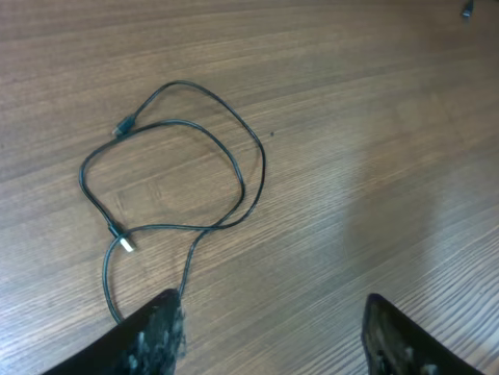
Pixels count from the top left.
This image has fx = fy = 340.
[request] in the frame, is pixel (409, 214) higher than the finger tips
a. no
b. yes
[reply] b. yes
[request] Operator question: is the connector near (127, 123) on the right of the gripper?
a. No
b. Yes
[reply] a. No
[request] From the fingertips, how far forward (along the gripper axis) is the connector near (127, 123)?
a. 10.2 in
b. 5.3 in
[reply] a. 10.2 in
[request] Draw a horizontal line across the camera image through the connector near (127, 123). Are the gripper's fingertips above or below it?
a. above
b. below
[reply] b. below
